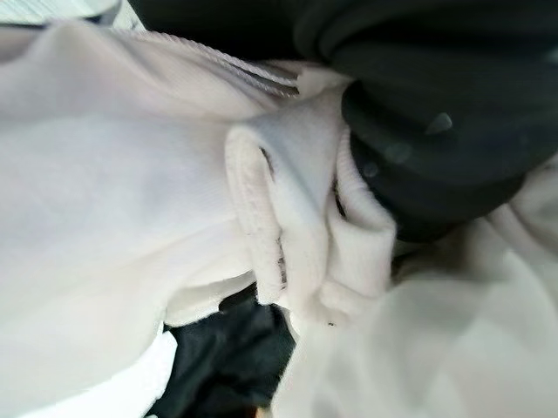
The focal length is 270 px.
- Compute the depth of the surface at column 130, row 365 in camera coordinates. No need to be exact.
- 0.11 meters.
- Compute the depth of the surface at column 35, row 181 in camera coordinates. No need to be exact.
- 0.08 meters.
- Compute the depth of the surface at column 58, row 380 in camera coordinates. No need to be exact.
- 0.11 meters.
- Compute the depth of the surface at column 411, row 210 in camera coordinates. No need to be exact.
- 0.07 meters.
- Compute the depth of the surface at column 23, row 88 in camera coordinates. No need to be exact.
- 0.08 meters.
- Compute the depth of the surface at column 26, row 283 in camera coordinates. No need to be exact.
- 0.08 meters.
